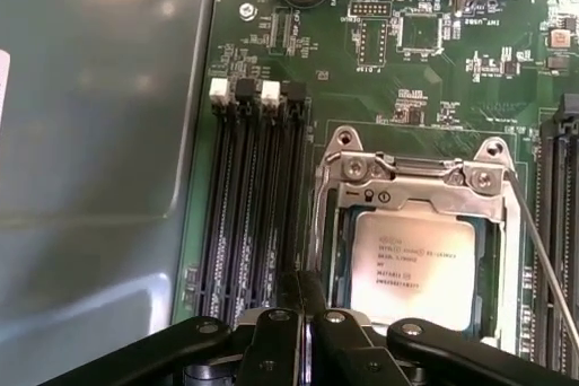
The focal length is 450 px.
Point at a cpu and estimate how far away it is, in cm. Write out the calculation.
Pixel: (410, 263)
Edges: (351, 263), (474, 274)
Apparent size = √((474 − 351)² + (274 − 263)²) = 123 px
Physical size ≈ 4.3 cm
Distance from the camera = focal length × physical size ÷ apparent size = 450 × 4.3 ÷ 123 = 15.7 cm
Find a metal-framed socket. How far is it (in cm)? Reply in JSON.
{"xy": [344, 169], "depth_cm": 17.1}
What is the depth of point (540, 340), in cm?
15.4
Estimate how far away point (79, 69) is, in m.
0.114
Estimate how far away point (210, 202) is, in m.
0.182
